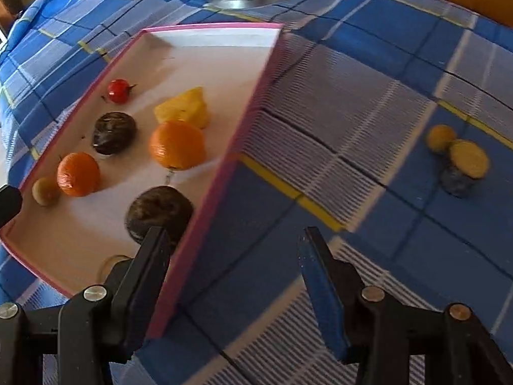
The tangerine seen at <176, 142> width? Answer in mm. I'd say 42 mm.
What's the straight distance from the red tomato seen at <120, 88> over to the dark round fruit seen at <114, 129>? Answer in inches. Approximately 2.6 in.
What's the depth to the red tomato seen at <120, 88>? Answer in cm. Somewhere near 30.7 cm.
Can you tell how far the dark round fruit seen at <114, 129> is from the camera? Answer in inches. About 10.3 in from the camera.
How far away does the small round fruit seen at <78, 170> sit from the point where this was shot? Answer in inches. Somewhere near 9.3 in.
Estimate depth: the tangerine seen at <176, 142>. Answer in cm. Looks like 21.7 cm.
